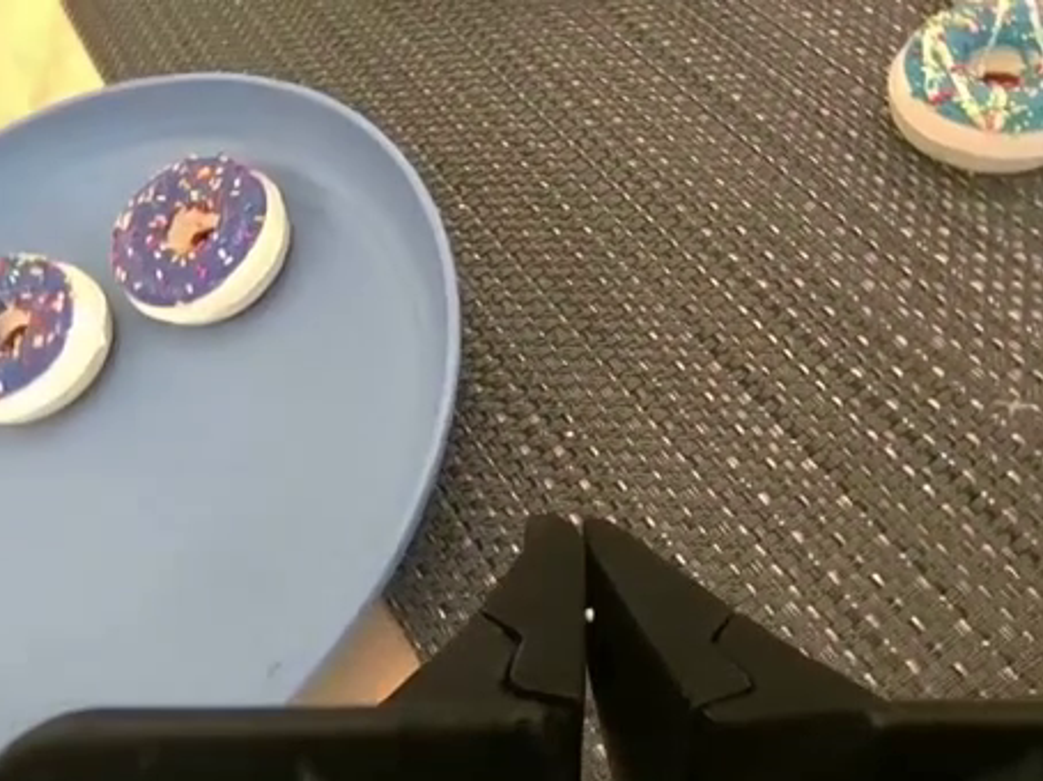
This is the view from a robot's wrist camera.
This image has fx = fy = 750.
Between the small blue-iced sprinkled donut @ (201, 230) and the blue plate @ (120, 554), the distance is 3.4 inches.
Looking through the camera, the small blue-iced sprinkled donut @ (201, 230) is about 7.8 inches away.
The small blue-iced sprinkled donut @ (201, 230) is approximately 1.9 inches in width.
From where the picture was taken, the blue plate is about 6.9 inches away.
